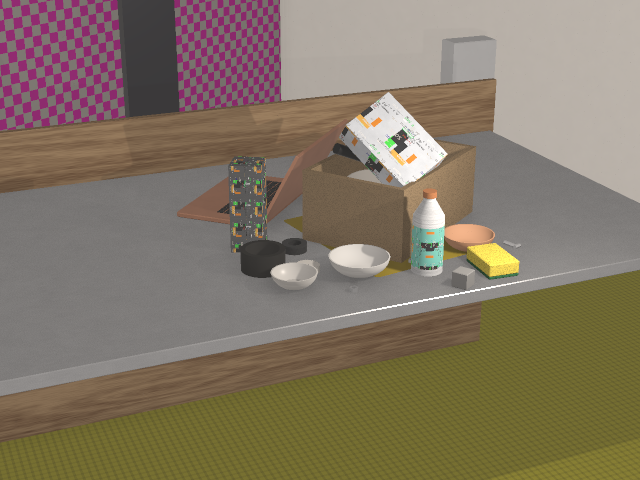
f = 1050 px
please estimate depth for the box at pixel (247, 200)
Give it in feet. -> About 7.6 ft
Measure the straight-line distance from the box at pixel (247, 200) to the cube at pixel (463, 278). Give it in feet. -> About 1.7 ft
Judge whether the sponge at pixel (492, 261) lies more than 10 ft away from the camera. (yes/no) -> No
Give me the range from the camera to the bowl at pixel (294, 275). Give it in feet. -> About 7.4 ft
